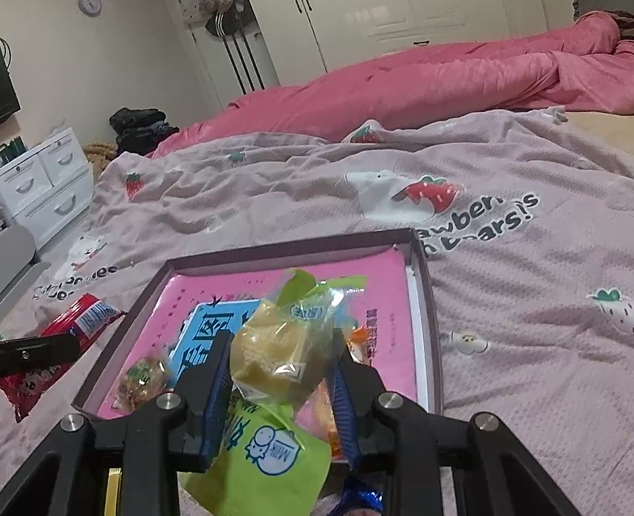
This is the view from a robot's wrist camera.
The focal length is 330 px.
Ranking pixel [143, 232] and pixel [119, 27] by depth, the farther comes out as pixel [119, 27].
Ranking pixel [281, 34] and pixel [108, 350] by depth, the farther comes out as pixel [281, 34].
Pixel [431, 40] sits 199.2 cm from the camera.
distance from pixel [183, 263] to pixel [119, 27] is roughly 273.6 cm
Seen from the camera, pixel [183, 263] lies at a depth of 38.5 cm.
The z-distance from the camera to pixel [308, 138] is 64.4 cm.
